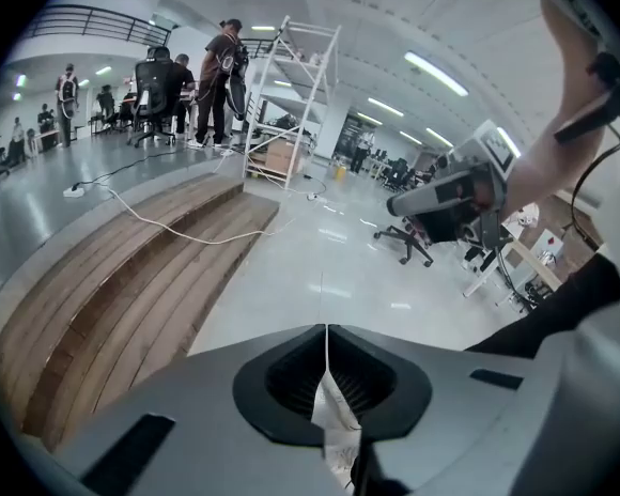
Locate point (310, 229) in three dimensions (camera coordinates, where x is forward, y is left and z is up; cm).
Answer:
(134.1, -0.4, 15.7)

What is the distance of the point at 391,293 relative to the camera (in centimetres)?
99.3

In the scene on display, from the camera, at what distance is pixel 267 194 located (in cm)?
165.1

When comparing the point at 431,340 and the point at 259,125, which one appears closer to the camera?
the point at 431,340

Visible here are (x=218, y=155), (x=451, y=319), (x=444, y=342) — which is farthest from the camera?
(x=218, y=155)

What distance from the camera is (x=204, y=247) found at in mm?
713

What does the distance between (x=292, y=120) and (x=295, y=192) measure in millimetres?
944

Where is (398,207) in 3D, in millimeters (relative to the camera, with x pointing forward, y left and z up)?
(163, -99, 46)

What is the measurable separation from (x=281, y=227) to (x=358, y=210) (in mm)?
1313

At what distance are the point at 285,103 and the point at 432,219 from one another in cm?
222.7

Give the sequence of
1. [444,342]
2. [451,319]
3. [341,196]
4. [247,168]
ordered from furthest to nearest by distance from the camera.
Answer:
[341,196], [247,168], [451,319], [444,342]

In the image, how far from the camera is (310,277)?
91.8cm

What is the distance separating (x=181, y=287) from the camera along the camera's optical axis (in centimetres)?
52.6

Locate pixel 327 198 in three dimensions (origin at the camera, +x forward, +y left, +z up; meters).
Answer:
(2.116, -0.233, 0.674)

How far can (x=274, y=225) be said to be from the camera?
48.39 inches

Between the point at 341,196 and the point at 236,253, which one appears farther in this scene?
the point at 341,196

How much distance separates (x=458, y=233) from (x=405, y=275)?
1.246 metres

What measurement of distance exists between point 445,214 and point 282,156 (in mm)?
1932

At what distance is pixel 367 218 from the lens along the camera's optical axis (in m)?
1.967

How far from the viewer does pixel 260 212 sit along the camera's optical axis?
112.7cm

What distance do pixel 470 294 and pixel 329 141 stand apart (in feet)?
18.053

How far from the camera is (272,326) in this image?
63.1cm
